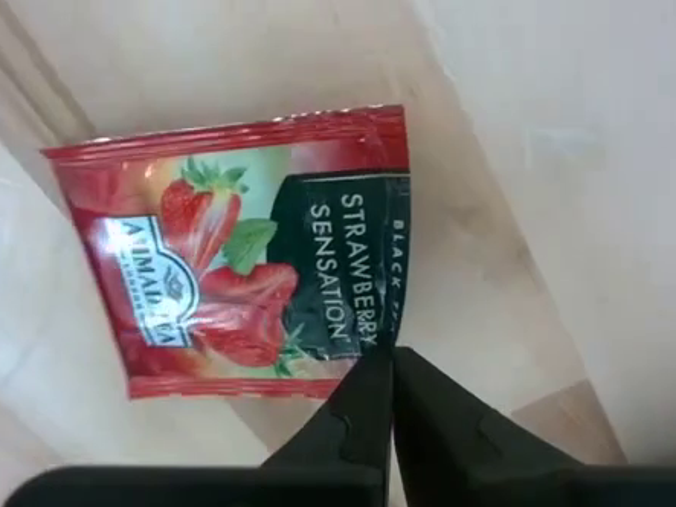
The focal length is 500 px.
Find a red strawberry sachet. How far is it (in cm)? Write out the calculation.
Position in the image: (251, 261)
Opposite edges: (99, 283), (406, 243)
Span in pixels = √((406 − 99)² + (283 − 243)²) = 310 px
Real span ≈ 6.8 cm
Distance from the camera = focal length × real span ÷ span in pixels = 500 × 6.8 ÷ 310 = 11.0 cm
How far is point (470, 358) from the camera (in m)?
0.126
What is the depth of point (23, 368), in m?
0.129
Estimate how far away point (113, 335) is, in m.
0.116
